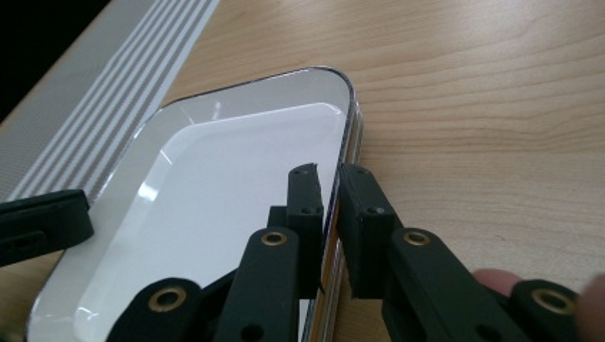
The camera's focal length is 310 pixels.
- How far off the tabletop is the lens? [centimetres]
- ~12.6 cm.
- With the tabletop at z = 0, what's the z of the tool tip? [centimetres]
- ~3.4 cm.
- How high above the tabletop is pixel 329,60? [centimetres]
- ~0.0 cm.
